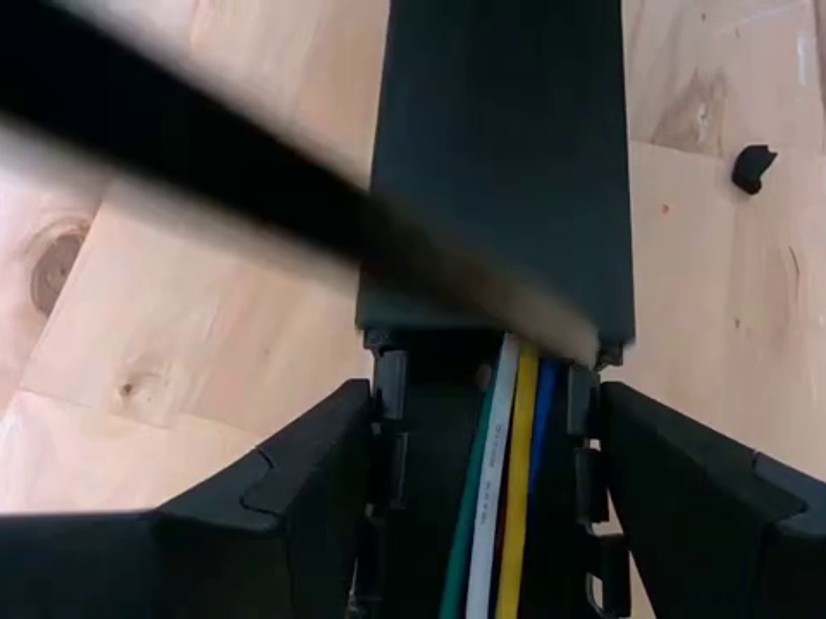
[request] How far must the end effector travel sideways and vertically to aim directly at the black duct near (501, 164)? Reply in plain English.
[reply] In the plane at right angles to the fingers, the tool must move to align with the black duct near (501, 164) by 0.0 in to the right and 1.8 in up.
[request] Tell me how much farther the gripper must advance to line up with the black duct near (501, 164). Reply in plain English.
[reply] The remaining forward travel before the fingers are even with the black duct near (501, 164) is 0.5 in.
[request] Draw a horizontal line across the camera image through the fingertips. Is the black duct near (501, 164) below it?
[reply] No.
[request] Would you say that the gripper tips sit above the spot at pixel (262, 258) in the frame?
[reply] No.
